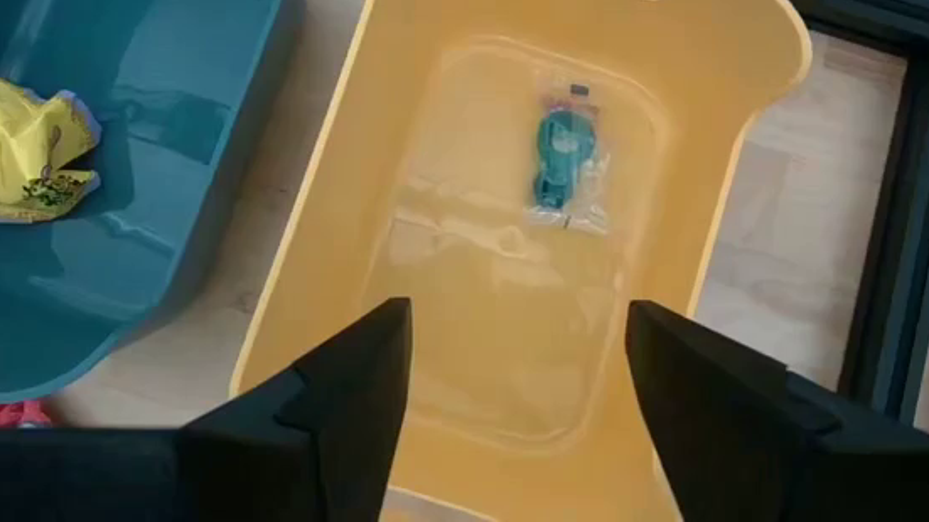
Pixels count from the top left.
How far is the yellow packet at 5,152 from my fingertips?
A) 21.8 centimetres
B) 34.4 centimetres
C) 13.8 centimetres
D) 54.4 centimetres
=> A
